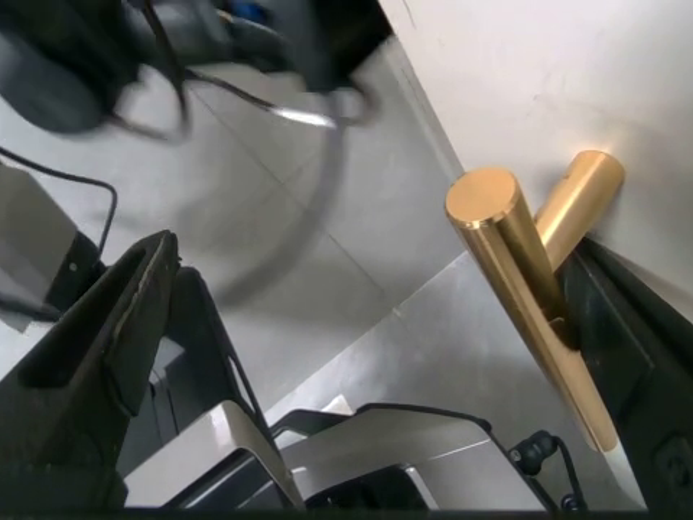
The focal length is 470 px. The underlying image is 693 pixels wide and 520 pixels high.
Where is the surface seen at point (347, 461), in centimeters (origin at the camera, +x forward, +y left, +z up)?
(60.3, -0.1, -26.0)

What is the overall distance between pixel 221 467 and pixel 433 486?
0.962 feet

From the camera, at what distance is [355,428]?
2.071 feet

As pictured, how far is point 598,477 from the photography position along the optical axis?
2.051 feet

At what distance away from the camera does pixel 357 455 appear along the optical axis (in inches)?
23.75

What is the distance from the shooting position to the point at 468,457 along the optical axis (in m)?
0.571

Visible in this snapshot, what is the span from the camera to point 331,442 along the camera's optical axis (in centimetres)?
62.7

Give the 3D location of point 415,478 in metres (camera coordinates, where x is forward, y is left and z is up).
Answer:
(0.572, -0.084, -0.267)

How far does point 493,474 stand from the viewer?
559 millimetres

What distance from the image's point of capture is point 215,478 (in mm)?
383

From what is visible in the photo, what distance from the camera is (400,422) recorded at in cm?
61.1
